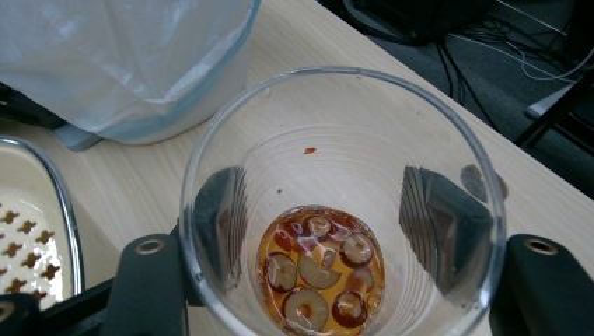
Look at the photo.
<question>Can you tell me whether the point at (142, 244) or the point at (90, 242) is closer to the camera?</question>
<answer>The point at (142, 244).</answer>
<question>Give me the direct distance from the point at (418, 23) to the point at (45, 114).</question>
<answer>About 67.7 inches.</answer>
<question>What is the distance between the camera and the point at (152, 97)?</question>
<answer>About 9.5 inches.</answer>
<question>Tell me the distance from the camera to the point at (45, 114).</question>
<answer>About 10.8 inches.</answer>
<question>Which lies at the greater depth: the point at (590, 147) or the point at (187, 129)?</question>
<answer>The point at (590, 147).</answer>
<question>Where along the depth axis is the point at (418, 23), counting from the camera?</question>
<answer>About 62.1 inches.</answer>
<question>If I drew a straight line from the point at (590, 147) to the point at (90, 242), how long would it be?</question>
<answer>About 44.8 inches.</answer>
